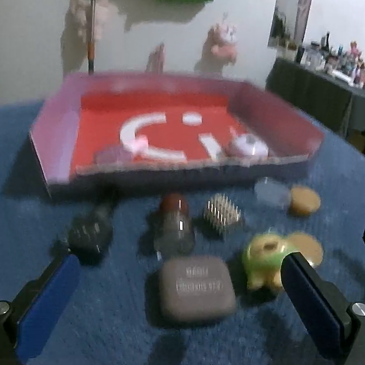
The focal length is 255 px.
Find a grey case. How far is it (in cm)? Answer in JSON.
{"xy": [196, 292], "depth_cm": 14.7}
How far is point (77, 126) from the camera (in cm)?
34.6
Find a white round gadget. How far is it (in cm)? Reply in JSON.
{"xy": [246, 147], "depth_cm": 29.9}
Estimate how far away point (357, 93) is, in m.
0.980
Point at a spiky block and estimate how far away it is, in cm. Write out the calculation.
Position in the image: (222, 213)
Edge pixels: (207, 200), (234, 228)
Size in pixels = √((234 - 207)² + (228 - 200)²) = 39 px
True size ≈ 3.3 cm
Distance from the camera = focal length · true size / size in pixels = 255 · 3.3 / 39 = 21.6 cm
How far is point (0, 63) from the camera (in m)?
1.040
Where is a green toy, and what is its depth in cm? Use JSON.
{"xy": [265, 256], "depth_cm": 16.1}
